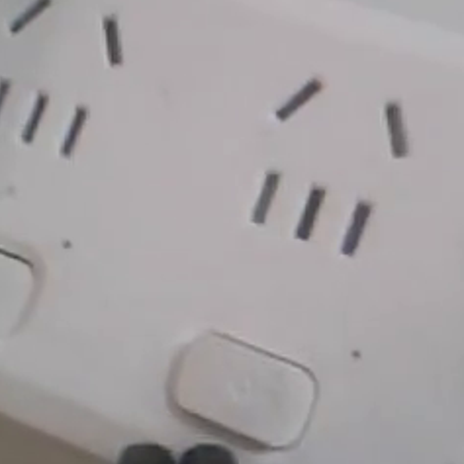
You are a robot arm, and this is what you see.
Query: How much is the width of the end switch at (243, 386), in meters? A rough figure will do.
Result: 0.01 meters
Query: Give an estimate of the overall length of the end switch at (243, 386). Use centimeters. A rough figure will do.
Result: 2 centimeters
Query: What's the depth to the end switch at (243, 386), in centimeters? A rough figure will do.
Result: 12 centimeters
